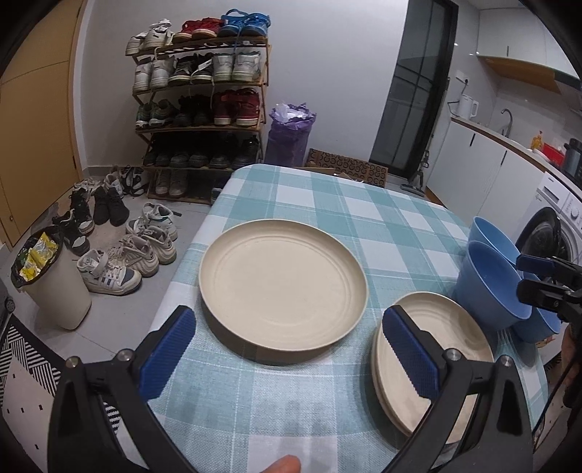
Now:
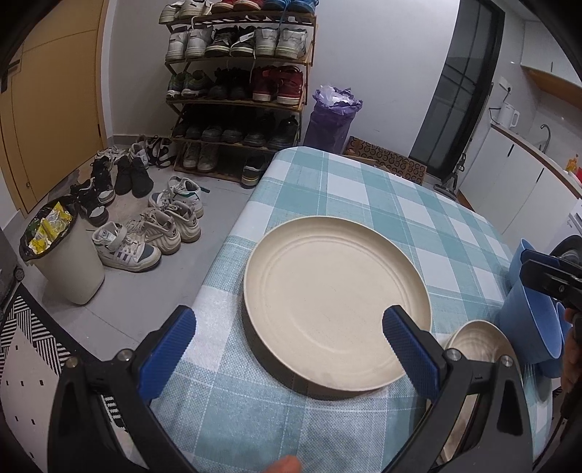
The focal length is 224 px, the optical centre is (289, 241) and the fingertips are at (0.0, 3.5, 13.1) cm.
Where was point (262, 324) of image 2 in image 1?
[216, 307]
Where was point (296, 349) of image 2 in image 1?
[244, 323]
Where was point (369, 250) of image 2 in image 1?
[309, 244]
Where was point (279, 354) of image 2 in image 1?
[231, 327]
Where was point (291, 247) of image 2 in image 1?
[240, 247]
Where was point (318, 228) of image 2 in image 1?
[263, 229]
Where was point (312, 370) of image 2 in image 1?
[259, 338]
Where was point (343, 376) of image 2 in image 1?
[286, 342]
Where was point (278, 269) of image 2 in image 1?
[229, 264]
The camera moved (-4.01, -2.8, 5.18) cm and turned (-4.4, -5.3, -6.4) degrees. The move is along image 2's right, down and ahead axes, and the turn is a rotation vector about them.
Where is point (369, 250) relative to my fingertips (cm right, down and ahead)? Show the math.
Same point in image 1: (309, 244)
Lens distortion: too large to triangulate
Depth by eye ≈ 26.7 cm
Right of the camera ≈ 9.9 cm
Down from the camera ≈ 1.1 cm
Offset = (right, down, depth) - fingertips = (9.9, 1.1, 26.7) - (0.0, 3.5, 13.1) = (9.9, -2.4, 13.6) cm
Is that point where the fingertips would close? no
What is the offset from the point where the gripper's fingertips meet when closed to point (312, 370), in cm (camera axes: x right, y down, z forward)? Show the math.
Same point in image 1: (259, 338)
Lens distortion: too large to triangulate
Depth by eye ≈ 15.7 cm
Right of the camera ≈ 1.8 cm
Down from the camera ≈ 10.3 cm
Offset = (right, down, depth) - fingertips = (1.8, 10.3, 15.7) - (0.0, 3.5, 13.1) = (1.8, 6.8, 2.6) cm
Is that point where the fingertips would close? no
